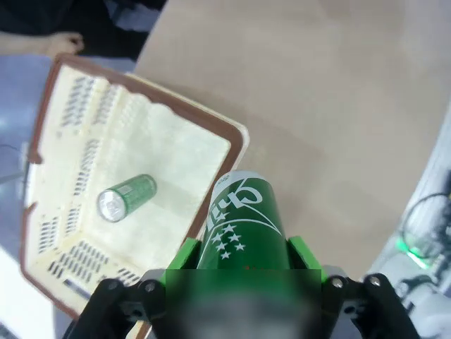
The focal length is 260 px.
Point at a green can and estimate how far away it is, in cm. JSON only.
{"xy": [122, 198], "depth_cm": 34.9}
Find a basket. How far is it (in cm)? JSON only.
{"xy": [108, 127], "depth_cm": 44.8}
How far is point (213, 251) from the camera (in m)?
0.111
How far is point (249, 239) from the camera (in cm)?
11.3
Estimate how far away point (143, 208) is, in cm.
48.6
